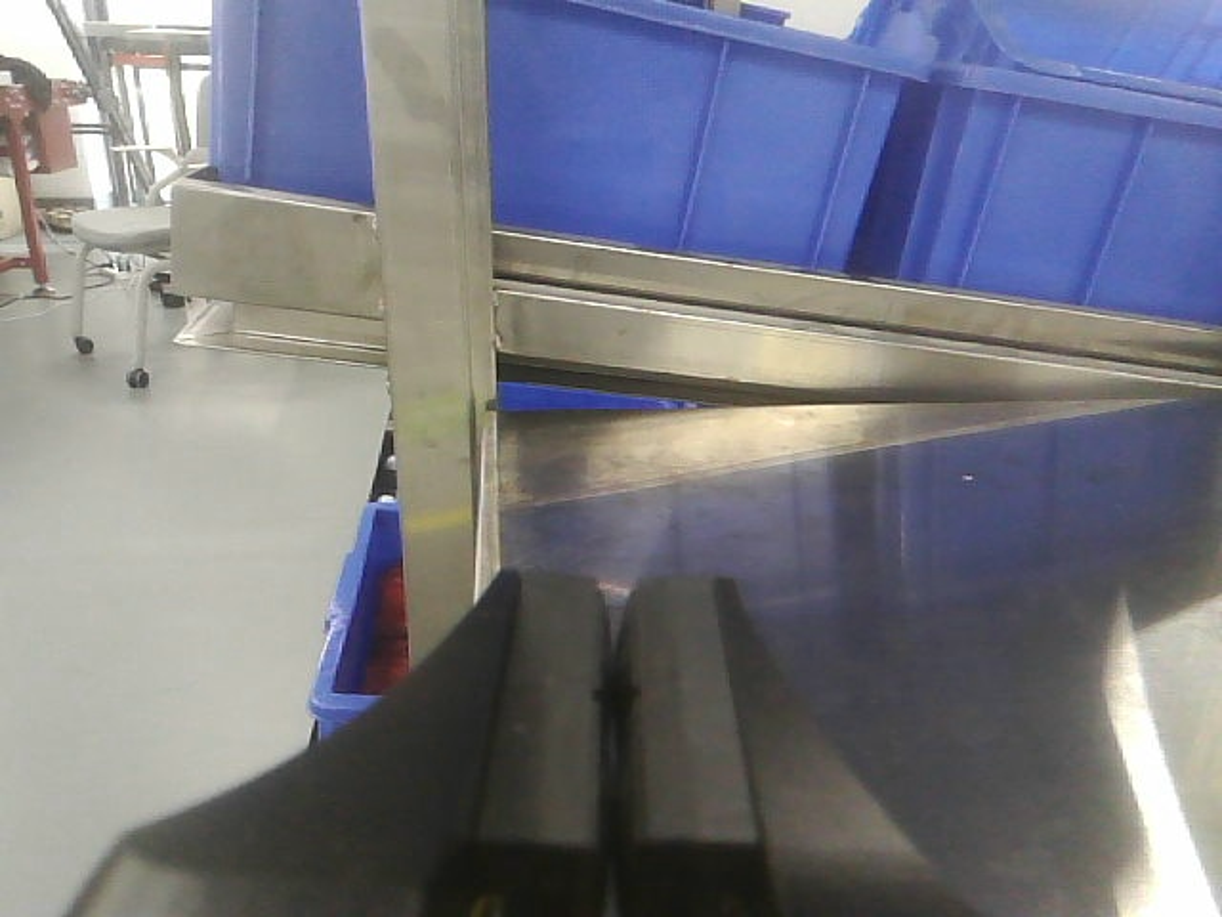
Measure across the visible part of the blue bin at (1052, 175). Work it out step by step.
Physical span ≈ 14.9 cm
Opposite edges: (1035, 297), (1067, 81)
Span in pixels = √((1067 - 1035)² + (297 - 81)²) = 218 px
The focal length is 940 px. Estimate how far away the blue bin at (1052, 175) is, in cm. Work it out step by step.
Depth = focal length × physical span / span in pixels = 940 × 14.9 / 218 = 64.2 cm
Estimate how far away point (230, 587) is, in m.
1.841
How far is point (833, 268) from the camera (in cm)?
69.5
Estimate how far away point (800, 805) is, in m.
0.072
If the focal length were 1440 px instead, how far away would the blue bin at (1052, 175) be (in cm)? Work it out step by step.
Depth = focal length × physical span / span in pixels = 1440 × 14.9 / 218 = 98.4 cm
